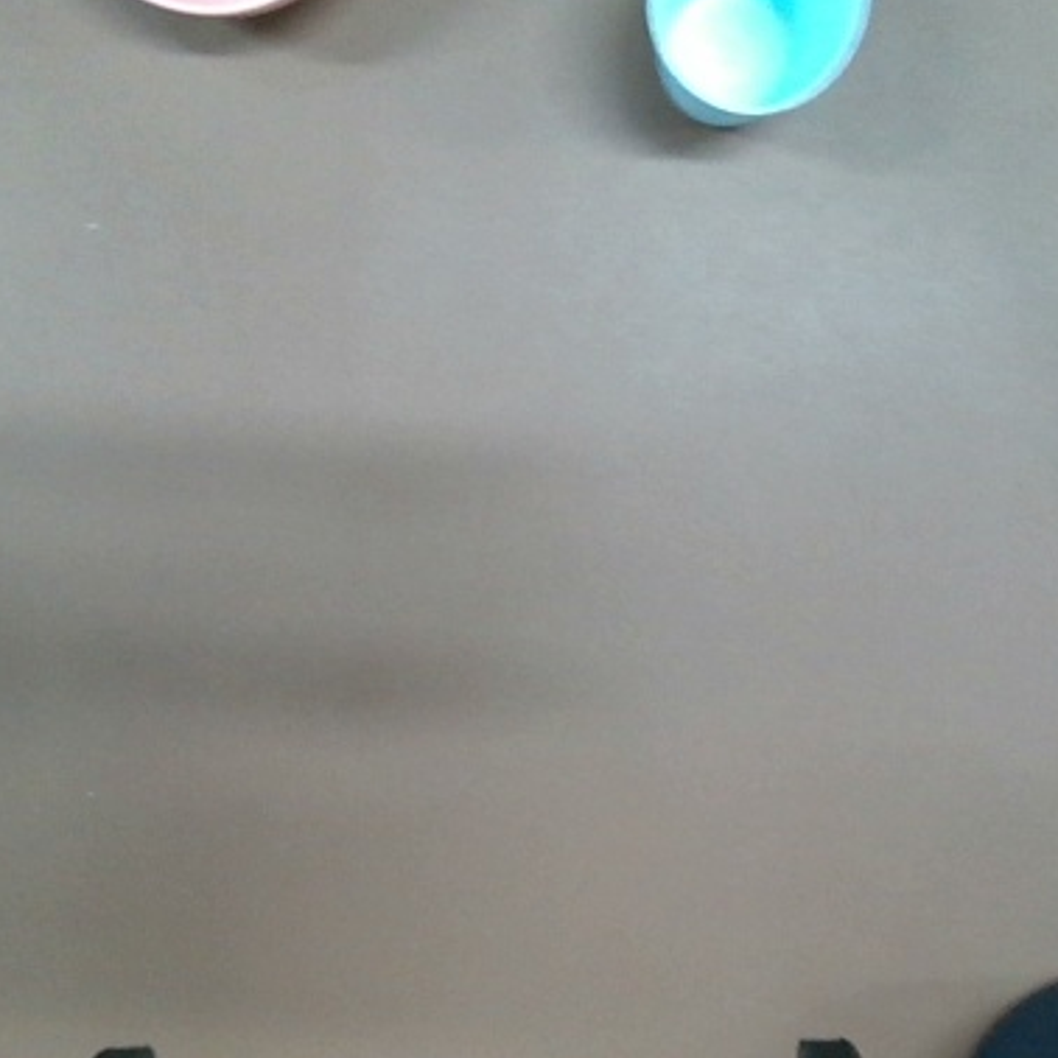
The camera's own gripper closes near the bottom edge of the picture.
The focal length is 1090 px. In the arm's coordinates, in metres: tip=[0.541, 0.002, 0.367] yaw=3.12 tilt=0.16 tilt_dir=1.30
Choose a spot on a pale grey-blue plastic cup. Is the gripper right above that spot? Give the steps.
Pale grey-blue plastic cup: at (745, 54)
Spot straight below the gripper: (555, 577)
Error right in the image ≈ 0.082 m
Error up in the image ≈ 0.226 m
Image right, in the arm's axes = (cos(yaw), sin(yaw)) = (cos(3.12), sin(3.12)) = (-1.000, 0.022)
Image up, in the arm's axes = (-sin(yaw), cos(yaw)) = (-0.022, -1.000)
Move = error right * image right + error up * image up = 0.082 * (-1.000, 0.022) + 0.226 * (-0.022, -1.000) = (-0.087, -0.224) m
Goal = tip + move = (0.541, 0.002) + (-0.087, -0.224) = (0.454, -0.222) m
Distance to move = sqrt((-0.087)^2 + (-0.224)^2) = 0.240 m
Lined up (within 0.02 m)? 0.240 >= 0.02, so no
